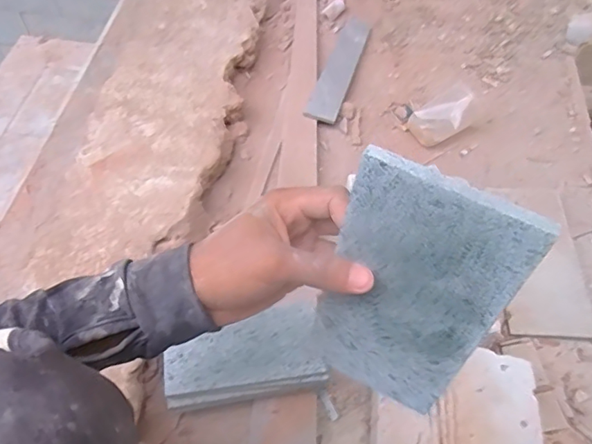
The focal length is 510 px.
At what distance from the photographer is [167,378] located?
64.5cm

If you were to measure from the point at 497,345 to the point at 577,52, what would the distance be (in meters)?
0.724

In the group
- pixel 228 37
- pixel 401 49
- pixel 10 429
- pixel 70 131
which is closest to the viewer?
pixel 10 429

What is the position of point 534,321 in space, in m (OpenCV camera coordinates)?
(0.360, 0.150, 0.778)

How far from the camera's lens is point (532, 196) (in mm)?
918

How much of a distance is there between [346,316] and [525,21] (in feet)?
3.647

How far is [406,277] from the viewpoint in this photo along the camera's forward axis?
0.980ft

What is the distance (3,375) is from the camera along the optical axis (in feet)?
0.642

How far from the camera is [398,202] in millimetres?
267

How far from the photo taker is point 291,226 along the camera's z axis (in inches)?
12.90

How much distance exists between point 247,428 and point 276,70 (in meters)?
0.712

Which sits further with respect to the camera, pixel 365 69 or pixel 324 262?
pixel 365 69

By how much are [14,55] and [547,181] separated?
1.210 metres

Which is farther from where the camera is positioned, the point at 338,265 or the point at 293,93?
the point at 293,93

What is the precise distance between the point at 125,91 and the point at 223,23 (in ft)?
0.884

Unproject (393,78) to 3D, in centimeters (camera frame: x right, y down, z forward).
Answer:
(20.7, -30.4, 108.4)

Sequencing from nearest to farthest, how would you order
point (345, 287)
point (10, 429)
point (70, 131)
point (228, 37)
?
1. point (10, 429)
2. point (345, 287)
3. point (70, 131)
4. point (228, 37)

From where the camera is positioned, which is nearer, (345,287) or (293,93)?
(345,287)

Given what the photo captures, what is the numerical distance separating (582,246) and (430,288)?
2.329 ft

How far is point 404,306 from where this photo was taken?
1.033 feet

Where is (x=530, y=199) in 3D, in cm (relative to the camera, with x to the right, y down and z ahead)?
(41.9, -4.0, 91.6)

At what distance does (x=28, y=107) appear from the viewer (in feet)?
3.688

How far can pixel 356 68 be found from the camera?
1.084 meters
